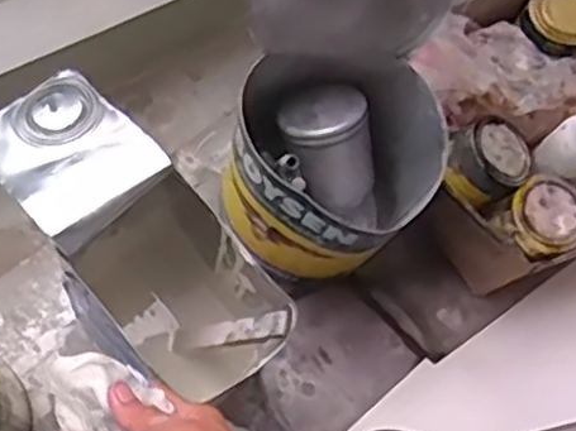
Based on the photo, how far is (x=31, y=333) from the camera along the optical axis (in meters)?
0.74

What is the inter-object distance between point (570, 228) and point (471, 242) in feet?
0.30

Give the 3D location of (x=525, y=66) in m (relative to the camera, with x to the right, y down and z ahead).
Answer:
(0.223, -0.142, 0.828)

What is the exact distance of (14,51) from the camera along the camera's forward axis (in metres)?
0.71

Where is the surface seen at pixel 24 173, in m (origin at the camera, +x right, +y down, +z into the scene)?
(-0.184, -0.029, 0.540)

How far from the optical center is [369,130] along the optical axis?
726 millimetres

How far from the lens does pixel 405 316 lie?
811 millimetres

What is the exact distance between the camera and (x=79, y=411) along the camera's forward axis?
1.512ft

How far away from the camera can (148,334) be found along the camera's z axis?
2.315 ft

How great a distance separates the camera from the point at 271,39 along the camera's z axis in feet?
2.11

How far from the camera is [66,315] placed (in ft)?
2.46

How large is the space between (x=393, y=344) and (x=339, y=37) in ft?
1.03

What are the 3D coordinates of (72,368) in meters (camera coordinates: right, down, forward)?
(-0.132, 0.094, 0.473)

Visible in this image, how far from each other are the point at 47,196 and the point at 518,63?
50.0cm

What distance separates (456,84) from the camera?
777 mm
